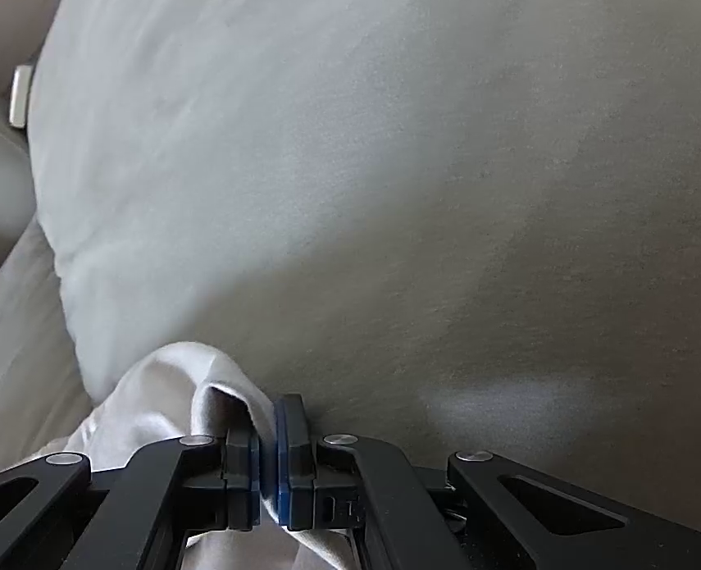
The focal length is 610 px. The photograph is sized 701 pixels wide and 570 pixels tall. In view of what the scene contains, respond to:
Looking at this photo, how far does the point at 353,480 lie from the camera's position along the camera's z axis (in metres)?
0.096

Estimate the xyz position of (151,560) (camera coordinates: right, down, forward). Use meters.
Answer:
(-0.023, 0.033, 0.064)

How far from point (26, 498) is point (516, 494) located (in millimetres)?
71

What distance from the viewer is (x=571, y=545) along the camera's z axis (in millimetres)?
67

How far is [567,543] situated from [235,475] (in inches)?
2.18

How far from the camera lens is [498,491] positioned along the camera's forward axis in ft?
0.272

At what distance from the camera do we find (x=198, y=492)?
9.1 centimetres

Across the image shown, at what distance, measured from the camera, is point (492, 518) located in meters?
0.077

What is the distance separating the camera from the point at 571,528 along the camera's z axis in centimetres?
7.8

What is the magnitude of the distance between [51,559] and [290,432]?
5.2cm

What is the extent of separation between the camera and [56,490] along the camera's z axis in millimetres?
74

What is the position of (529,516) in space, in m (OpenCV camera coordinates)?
(0.024, 0.030, 0.075)

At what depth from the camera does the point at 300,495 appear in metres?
0.097
